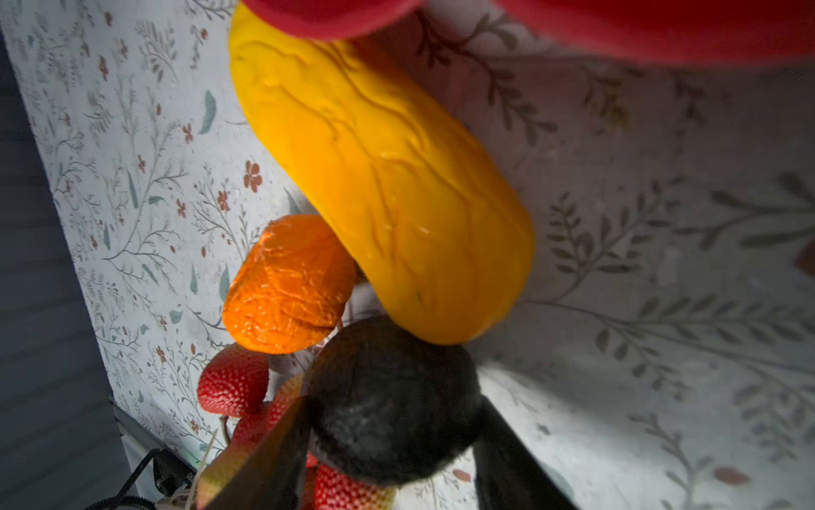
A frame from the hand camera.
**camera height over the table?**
10.1cm

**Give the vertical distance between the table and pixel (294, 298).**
3.9cm

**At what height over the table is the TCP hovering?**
3.4cm

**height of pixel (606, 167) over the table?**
0.0cm

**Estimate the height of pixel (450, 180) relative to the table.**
4.0cm

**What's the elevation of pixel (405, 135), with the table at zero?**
4.1cm

